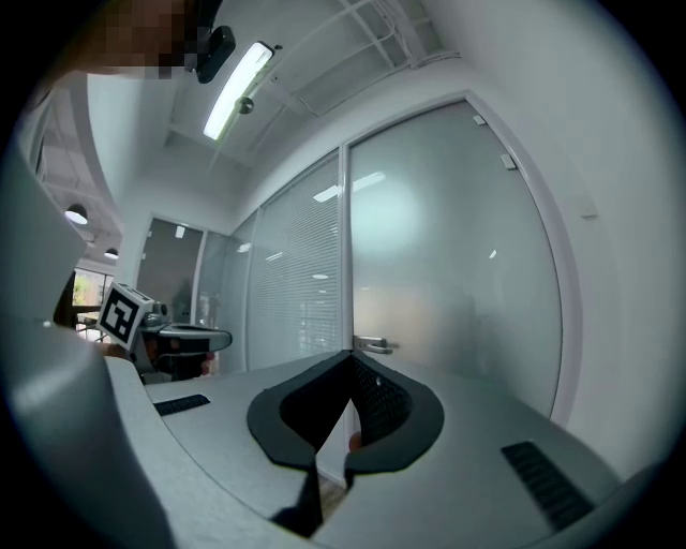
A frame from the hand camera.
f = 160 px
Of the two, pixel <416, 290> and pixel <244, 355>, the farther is pixel <244, 355>.
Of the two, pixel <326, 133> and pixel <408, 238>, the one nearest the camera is pixel <408, 238>.
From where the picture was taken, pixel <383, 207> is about 29.9 inches away.
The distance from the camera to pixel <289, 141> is 63.0 inches.
